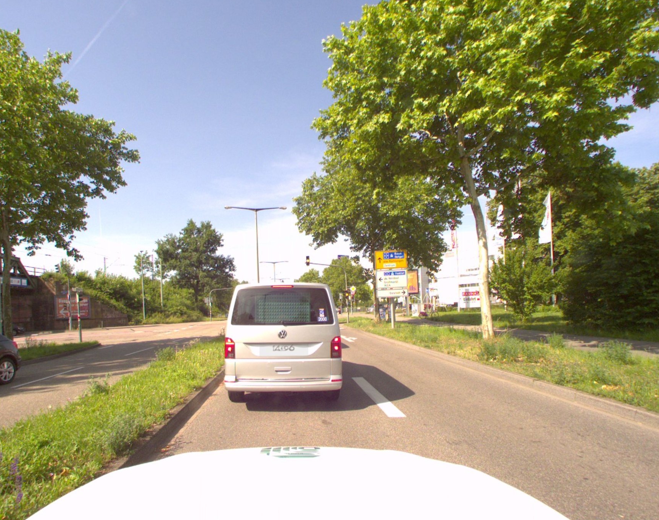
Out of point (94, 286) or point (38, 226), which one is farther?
point (94, 286)

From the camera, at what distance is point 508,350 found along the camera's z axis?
30.8ft

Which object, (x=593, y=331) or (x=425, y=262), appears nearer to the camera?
(x=593, y=331)

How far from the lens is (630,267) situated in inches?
604

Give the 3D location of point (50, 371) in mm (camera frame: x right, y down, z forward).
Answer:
(-8382, 3256, 9894)

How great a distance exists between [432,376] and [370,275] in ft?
64.7

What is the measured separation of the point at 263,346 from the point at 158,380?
2.43 m

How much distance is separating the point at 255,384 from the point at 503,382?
523 centimetres

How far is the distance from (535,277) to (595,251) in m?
6.09

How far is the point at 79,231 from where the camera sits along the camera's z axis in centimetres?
1904

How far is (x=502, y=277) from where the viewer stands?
79.6 feet

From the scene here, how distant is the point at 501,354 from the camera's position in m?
9.50

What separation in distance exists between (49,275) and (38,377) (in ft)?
138

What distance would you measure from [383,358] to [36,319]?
1831 inches

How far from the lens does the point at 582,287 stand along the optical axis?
60.0ft

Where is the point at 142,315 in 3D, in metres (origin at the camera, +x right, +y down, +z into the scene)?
(-26.57, 7.68, 49.03)

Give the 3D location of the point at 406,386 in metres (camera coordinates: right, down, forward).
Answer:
(1.45, 2.42, 7.11)

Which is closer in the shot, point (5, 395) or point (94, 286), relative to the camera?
point (5, 395)

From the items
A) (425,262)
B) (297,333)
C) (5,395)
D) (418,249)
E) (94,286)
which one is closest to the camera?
(297,333)

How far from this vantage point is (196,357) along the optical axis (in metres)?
8.46

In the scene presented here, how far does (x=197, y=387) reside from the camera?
598cm

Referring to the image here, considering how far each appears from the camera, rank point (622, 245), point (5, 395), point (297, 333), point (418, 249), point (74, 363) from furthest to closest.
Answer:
point (418, 249), point (622, 245), point (74, 363), point (5, 395), point (297, 333)

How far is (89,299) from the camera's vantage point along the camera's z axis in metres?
43.3
